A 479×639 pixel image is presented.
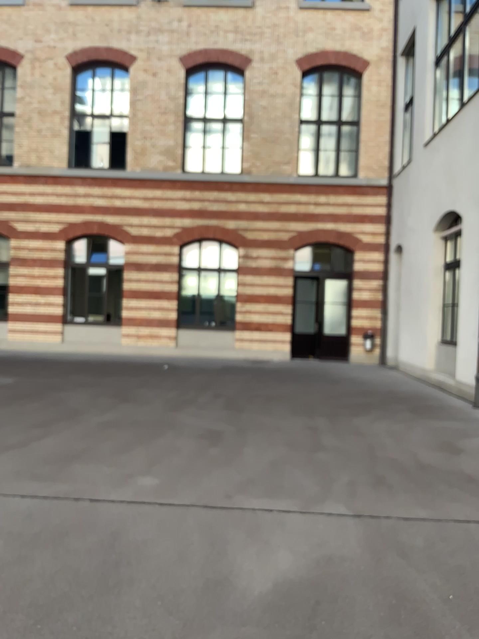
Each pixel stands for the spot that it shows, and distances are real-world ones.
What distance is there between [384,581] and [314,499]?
1.15 meters

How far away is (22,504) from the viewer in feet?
11.5

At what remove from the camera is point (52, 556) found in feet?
9.30

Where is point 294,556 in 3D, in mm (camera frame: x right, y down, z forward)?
(295, 1309, 2963)

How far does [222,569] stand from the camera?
2791 mm

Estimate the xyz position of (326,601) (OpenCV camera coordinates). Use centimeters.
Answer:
(40, 133, 254)

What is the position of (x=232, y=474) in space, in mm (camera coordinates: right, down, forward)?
(-68, 1253, 4328)

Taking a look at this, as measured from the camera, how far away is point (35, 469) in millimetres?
4125

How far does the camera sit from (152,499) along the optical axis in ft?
12.1

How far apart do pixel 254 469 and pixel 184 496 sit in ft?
2.81

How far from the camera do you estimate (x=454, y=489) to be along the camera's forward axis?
4.19 metres

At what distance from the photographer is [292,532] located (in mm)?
3285

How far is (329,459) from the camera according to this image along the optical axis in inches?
189

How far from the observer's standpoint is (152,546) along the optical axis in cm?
299
